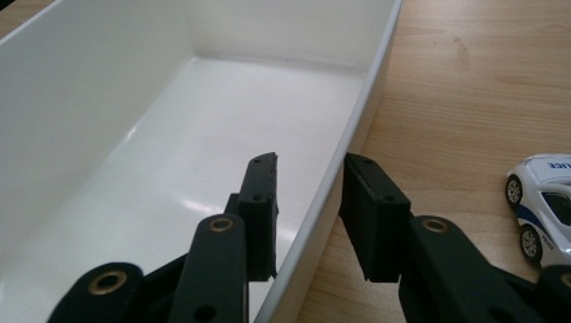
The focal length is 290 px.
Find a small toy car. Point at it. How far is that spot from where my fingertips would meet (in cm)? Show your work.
Where the fingertips would meet: pixel (308, 178), depth ≈ 11.2 cm
Small toy car: pixel (544, 202), depth ≈ 12.7 cm
Forward = object depth - fingertip depth = 12.7 - 11.2 = 1.5 cm
Right of the fingertips ≈ 10.5 cm
Down from the fingertips ≈ 1.2 cm
Total distance = √(forward² + right² + down²) = √(1.5² + 10.5² + 1.2²) = 10.7 cm
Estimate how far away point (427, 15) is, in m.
0.254
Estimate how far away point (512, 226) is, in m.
0.146
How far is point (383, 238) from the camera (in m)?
0.074
